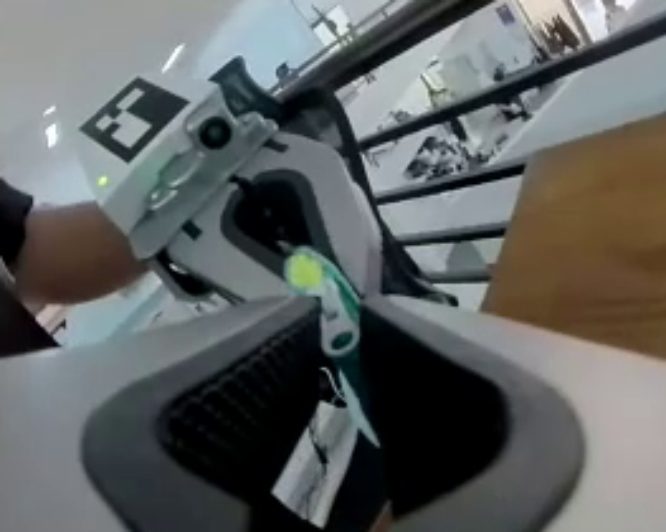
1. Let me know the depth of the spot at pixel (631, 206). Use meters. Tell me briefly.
Approximately 0.374 metres.
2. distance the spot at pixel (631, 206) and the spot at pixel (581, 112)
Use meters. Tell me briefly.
Looks like 1.903 metres.
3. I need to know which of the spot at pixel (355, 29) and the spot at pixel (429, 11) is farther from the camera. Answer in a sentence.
The spot at pixel (355, 29) is more distant.
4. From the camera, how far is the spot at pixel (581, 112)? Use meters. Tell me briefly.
About 1.787 metres from the camera.
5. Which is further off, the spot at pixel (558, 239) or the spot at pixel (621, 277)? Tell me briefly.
Looks like the spot at pixel (558, 239).
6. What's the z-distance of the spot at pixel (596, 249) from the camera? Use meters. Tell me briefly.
0.382 metres from the camera.
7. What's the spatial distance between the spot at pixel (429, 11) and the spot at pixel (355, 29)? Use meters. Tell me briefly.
~6.612 metres
